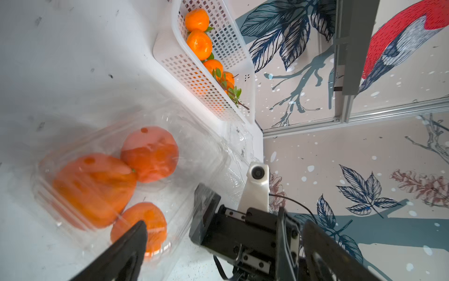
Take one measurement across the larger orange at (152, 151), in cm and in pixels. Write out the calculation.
Physical size ≈ 6.7 cm
Opposite edges: (132, 168), (172, 137)
Size in the image = √((172 - 132)² + (168 - 137)²) = 51 px
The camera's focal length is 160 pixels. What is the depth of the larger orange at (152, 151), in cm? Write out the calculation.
Depth = focal length × physical size / size in the image = 160 × 6.7 / 51 = 21.0 cm
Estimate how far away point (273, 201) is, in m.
0.846
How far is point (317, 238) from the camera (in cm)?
8.0
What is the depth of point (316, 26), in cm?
46.3
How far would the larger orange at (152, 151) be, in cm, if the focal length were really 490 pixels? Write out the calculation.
Depth = focal length × physical size / size in the image = 490 × 6.7 / 51 = 64.4 cm
